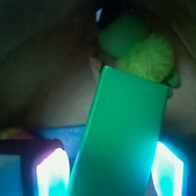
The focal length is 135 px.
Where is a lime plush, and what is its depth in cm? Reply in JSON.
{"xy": [148, 56], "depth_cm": 10.2}
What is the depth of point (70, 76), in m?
0.146
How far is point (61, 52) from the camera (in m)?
0.138
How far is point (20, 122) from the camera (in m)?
0.145
